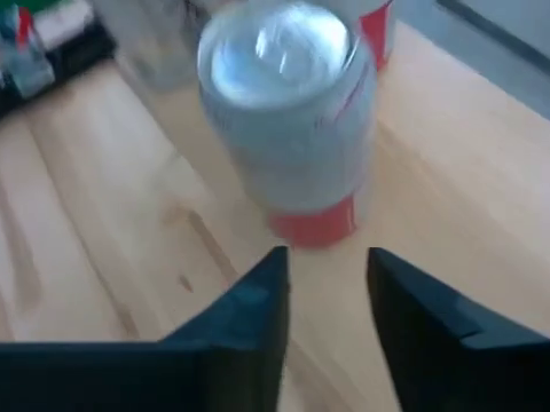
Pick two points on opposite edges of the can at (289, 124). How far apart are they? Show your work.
True size ~ 6.1 cm
Edges: (212, 124), (369, 124)
Size in the image = 369 - 212 = 157 px
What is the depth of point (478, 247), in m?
0.20
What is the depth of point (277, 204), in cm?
17.3
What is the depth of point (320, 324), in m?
0.20
